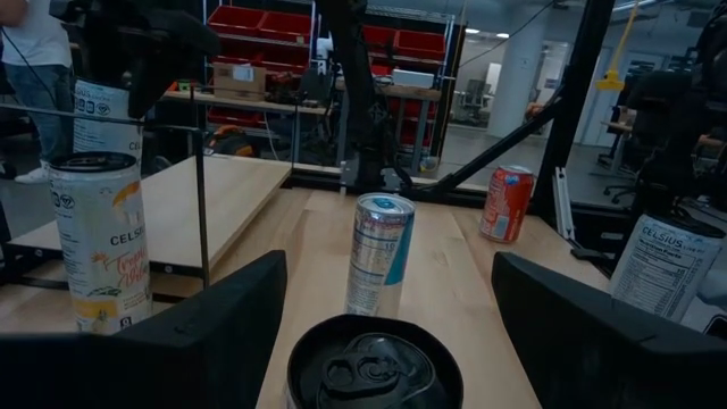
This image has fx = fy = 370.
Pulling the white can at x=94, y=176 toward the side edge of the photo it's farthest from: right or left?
Right

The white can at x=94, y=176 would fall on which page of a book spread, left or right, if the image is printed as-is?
Left

